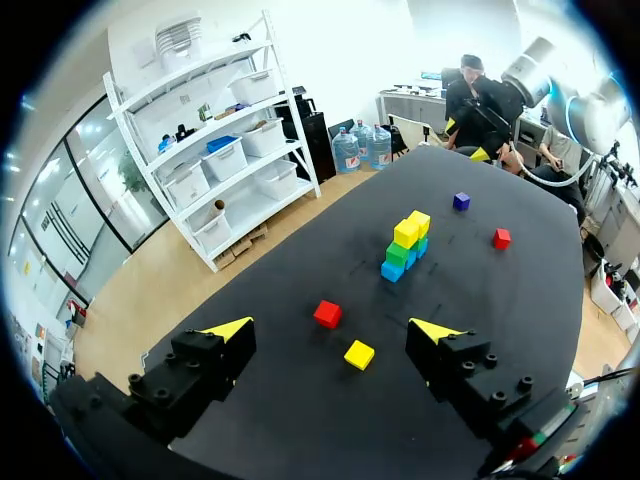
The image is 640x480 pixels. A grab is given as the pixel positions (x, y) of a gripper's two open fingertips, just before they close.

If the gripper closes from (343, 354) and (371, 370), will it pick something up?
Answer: Yes

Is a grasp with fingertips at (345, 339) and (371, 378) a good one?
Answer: Yes

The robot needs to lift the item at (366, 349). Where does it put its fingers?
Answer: [[345, 348], [375, 366]]

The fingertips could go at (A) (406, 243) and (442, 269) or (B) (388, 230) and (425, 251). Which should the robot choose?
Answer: B

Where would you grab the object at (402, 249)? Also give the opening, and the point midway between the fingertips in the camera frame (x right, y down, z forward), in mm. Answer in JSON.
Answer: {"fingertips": [[383, 243], [432, 233]], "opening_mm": 90, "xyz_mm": [132, -10, 334]}

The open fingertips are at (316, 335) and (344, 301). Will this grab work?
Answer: Yes

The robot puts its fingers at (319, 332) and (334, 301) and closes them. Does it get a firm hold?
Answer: Yes

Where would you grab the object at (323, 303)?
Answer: [[313, 325], [343, 306]]

